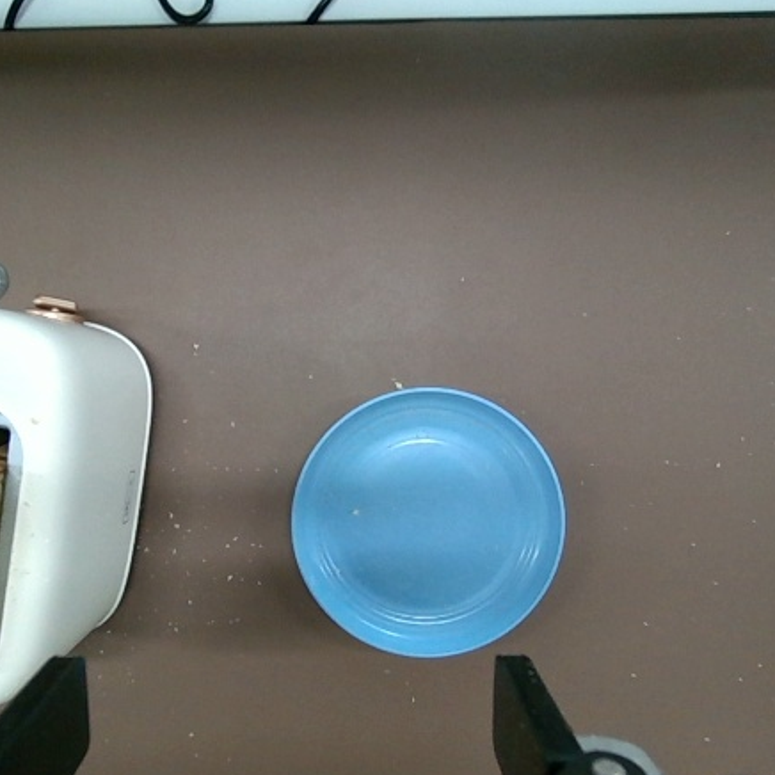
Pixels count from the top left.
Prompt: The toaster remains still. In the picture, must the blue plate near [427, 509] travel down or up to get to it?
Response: up

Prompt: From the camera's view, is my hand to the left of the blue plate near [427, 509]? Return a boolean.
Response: true

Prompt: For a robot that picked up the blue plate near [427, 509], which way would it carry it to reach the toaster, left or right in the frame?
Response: left

